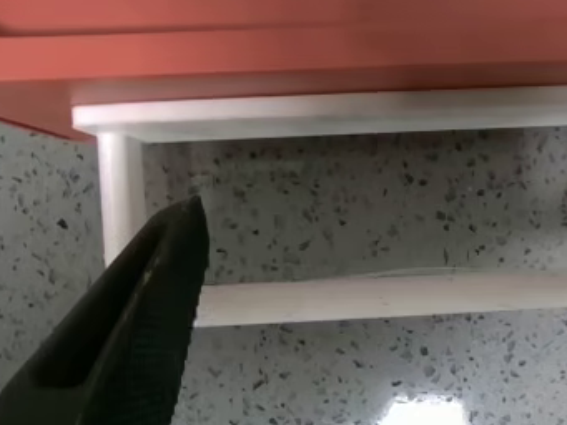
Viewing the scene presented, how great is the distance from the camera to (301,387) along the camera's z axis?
0.581 ft

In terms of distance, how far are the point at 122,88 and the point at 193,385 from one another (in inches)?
4.22

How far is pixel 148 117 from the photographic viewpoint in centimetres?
12.4

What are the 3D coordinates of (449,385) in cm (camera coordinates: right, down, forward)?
(5.6, 5.8, 17.2)

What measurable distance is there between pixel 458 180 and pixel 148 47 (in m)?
0.110

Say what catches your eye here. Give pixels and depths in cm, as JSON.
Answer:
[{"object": "drawer", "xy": [374, 10], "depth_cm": 10.2}]

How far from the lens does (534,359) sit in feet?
0.553

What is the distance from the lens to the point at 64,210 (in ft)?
0.613

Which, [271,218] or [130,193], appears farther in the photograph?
[271,218]

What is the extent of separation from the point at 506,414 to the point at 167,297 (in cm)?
13.0

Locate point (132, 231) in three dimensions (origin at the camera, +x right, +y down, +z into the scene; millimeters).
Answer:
(-37, 5, 140)

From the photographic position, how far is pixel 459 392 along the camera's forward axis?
171 millimetres

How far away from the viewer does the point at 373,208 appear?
0.176m

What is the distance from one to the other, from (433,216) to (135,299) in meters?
0.113

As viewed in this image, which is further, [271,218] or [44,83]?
[271,218]

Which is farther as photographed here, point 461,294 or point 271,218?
point 271,218

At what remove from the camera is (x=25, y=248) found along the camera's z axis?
0.188 m

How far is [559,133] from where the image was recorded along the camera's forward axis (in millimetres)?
169
